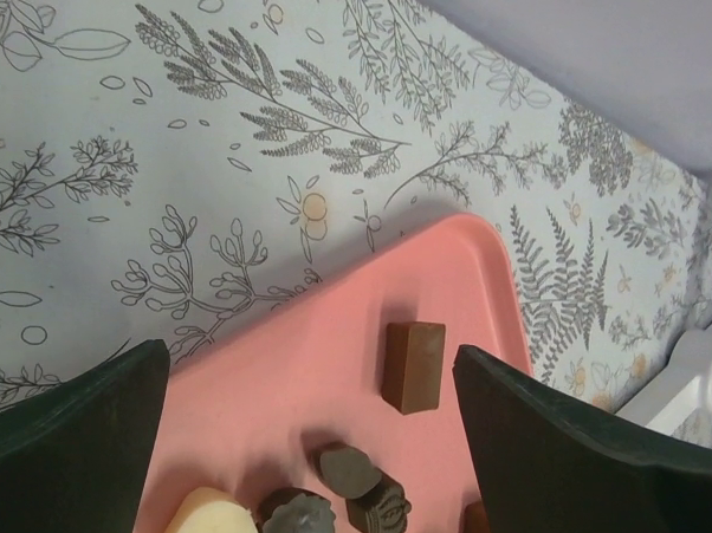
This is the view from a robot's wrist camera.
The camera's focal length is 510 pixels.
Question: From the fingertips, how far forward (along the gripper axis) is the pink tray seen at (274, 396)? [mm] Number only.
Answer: 9

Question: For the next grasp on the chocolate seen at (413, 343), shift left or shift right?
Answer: right

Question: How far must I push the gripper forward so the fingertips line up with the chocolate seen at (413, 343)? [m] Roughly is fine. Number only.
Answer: 0.04

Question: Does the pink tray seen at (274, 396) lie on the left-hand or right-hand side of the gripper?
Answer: left

